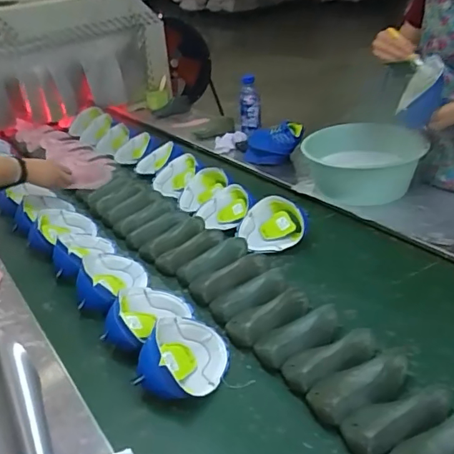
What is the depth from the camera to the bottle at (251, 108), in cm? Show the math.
Edge pixels: (249, 74), (249, 134)
True span across the line of sight ~ 21.2 cm
Apparent span = 134 - 74 = 60 px
Focal length ~ 500 px
Distance from the camera = focal length * true span / apparent span = 500 * 21.2 / 60 = 176.7 cm
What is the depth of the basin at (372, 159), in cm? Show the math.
Edge pixels: (299, 148), (429, 148)
True span across the line of sight ~ 35.4 cm
Apparent span = 429 - 299 = 130 px
Distance from the camera = focal length * true span / apparent span = 500 * 35.4 / 130 = 136.2 cm
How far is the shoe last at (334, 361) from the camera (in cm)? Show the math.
Edge pixels: (285, 382), (373, 334)
True span across the line of sight ~ 16.7 cm
Apparent span = sqrt((373 - 285)**2 + (382 - 334)**2) = 100 px
Distance from the camera = focal length * true span / apparent span = 500 * 16.7 / 100 = 83.5 cm
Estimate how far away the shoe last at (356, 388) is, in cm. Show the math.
Edge pixels: (311, 411), (407, 364)
True span across the line of sight ~ 16.8 cm
Apparent span = sqrt((407 - 311)**2 + (411 - 364)**2) = 107 px
Distance from the camera = focal length * true span / apparent span = 500 * 16.8 / 107 = 78.5 cm
